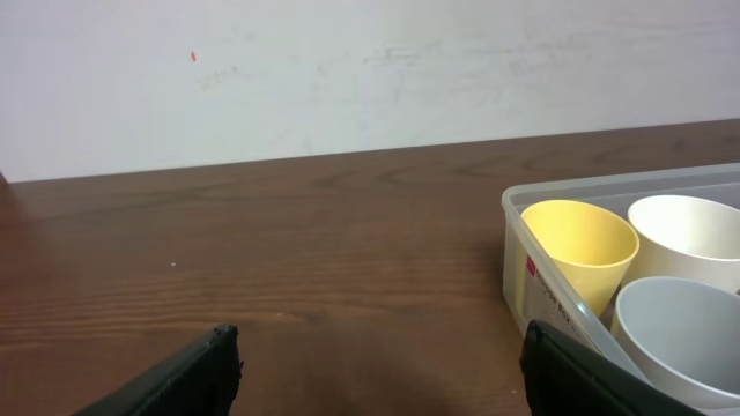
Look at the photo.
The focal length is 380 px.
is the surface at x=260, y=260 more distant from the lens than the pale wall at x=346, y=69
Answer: No
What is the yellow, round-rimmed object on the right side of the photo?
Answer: It appears to be a yellow cup.
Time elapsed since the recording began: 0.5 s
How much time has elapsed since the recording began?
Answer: 0.5 seconds.
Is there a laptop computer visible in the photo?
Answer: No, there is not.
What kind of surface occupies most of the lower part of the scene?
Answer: It is a dark brown surface with a wood-grain appearance.
